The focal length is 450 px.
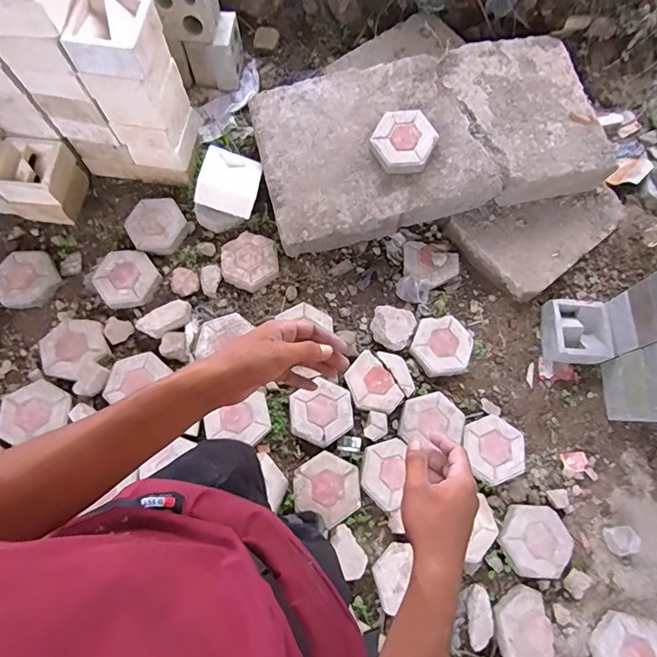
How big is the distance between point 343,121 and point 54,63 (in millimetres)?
885

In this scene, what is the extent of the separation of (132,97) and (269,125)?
46.0cm

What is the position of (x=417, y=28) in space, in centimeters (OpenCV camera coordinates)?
(36.9, -124.1, 187.4)

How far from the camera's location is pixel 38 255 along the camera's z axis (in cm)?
160.3

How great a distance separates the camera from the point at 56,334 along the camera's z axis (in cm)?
151.6

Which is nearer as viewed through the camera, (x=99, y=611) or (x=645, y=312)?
(x=99, y=611)

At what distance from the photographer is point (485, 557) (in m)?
1.391

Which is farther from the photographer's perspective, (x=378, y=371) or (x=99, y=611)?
(x=378, y=371)

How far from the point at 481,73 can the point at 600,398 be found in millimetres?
1232

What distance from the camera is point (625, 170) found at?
6.083 feet

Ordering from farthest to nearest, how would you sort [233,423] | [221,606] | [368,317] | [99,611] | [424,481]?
[368,317] > [233,423] > [424,481] > [221,606] > [99,611]

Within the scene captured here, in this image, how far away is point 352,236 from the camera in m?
1.586

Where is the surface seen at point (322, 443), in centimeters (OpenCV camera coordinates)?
(-2.0, 36.5, 143.9)

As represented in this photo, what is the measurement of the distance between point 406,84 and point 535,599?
171.2 cm

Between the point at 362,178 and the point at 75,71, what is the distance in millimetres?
903

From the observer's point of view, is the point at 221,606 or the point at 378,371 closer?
the point at 221,606

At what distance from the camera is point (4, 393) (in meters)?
1.468

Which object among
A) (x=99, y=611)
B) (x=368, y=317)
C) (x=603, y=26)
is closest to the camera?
(x=99, y=611)

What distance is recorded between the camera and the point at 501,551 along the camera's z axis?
4.486 feet

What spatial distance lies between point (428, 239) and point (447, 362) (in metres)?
0.500

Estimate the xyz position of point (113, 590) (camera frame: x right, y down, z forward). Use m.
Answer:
(-0.118, 0.143, 0.248)

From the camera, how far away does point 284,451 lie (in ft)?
4.791

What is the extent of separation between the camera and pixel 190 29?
5.709 ft
